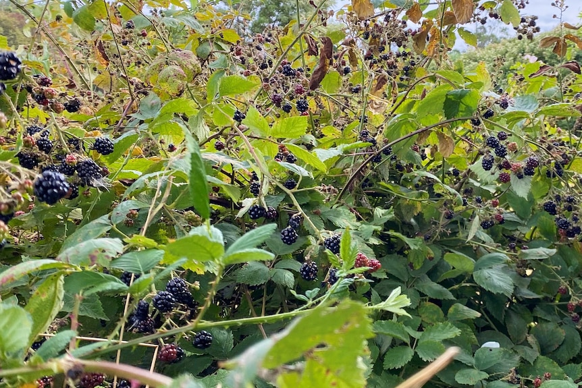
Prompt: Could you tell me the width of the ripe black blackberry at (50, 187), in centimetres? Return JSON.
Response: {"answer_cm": 2.2}

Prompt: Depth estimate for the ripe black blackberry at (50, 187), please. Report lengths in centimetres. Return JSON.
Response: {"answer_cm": 39.6}

